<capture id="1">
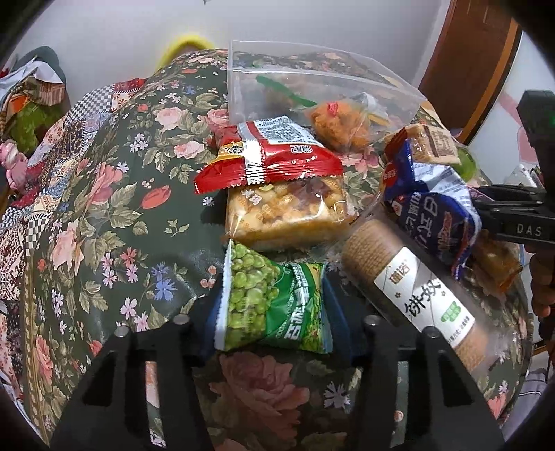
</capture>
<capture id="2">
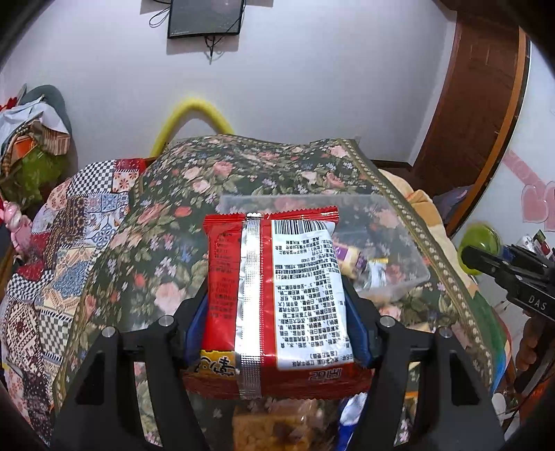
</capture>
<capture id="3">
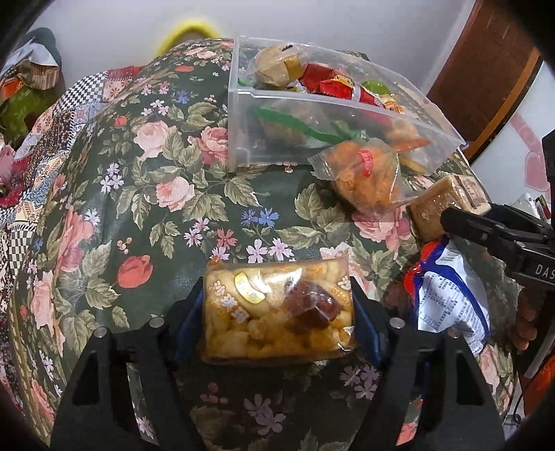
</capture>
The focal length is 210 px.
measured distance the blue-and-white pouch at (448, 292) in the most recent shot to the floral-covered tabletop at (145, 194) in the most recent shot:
22 cm
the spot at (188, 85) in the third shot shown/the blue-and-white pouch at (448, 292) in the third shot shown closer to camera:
The blue-and-white pouch at (448, 292) in the third shot shown
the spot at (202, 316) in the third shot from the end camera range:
8 cm
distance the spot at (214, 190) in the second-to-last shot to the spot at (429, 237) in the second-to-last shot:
43 cm
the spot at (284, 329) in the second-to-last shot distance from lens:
8 cm
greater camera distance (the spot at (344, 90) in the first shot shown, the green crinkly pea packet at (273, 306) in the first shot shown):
The spot at (344, 90) in the first shot shown
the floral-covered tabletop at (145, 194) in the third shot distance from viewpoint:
15 cm
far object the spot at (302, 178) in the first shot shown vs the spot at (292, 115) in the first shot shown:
The spot at (292, 115) in the first shot shown
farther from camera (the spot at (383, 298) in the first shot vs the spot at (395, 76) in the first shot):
The spot at (395, 76) in the first shot
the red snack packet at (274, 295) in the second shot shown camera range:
9 cm
